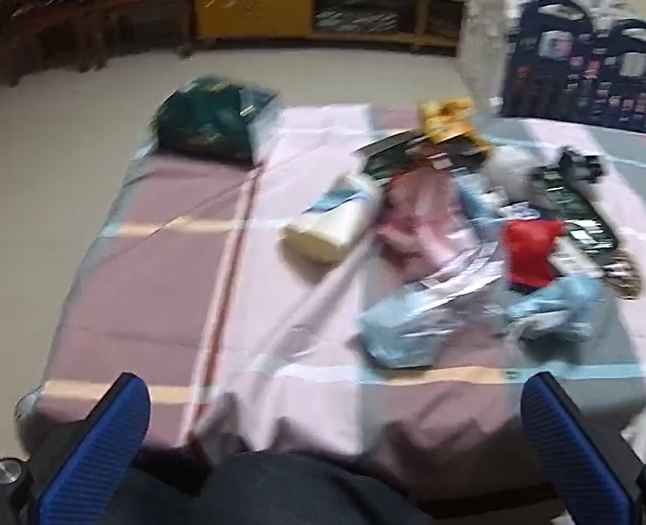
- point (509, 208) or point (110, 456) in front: Point (110, 456)
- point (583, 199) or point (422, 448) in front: Point (422, 448)
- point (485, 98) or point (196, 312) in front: Point (196, 312)
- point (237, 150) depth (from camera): 56 cm
